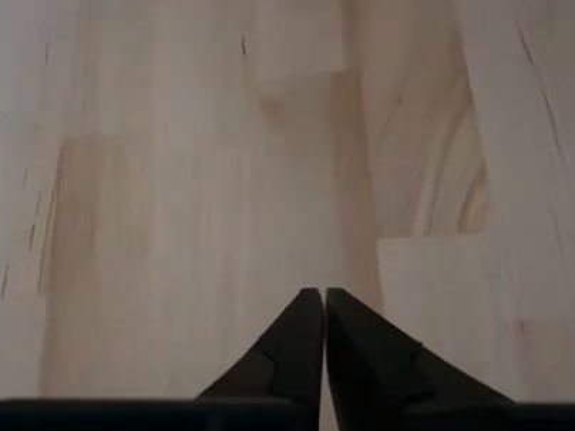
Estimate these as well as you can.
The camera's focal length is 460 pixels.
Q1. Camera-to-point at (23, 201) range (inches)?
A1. 8.2in.

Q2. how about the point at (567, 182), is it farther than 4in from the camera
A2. Yep.

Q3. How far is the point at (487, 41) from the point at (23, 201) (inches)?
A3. 8.6in.

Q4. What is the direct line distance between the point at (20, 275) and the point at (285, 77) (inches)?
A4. 5.7in.

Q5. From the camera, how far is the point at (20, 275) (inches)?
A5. 7.7in.

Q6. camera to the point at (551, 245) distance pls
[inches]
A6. 6.8in.

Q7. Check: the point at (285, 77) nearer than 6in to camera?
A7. Nope.

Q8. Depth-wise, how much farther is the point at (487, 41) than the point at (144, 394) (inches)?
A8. 1.2in.

